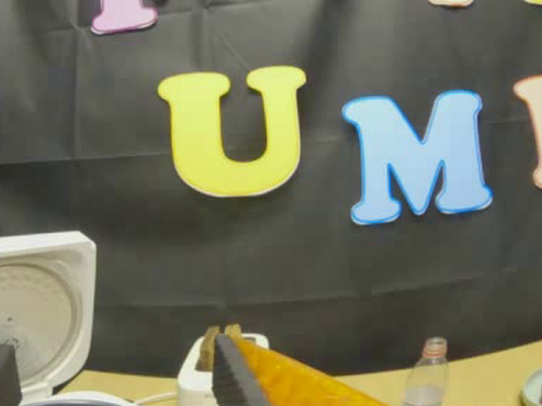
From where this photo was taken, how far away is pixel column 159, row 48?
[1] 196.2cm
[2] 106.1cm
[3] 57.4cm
2
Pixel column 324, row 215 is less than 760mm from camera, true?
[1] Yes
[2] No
2
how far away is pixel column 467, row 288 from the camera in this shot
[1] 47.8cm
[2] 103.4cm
2
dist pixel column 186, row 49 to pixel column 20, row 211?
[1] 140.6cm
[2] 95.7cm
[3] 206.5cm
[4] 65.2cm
4
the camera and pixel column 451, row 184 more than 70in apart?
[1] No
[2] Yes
1
